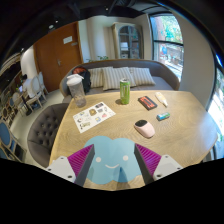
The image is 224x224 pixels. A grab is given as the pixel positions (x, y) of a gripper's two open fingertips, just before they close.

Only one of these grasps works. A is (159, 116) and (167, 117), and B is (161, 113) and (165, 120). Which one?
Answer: B

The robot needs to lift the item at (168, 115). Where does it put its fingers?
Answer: [[161, 113], [168, 119]]

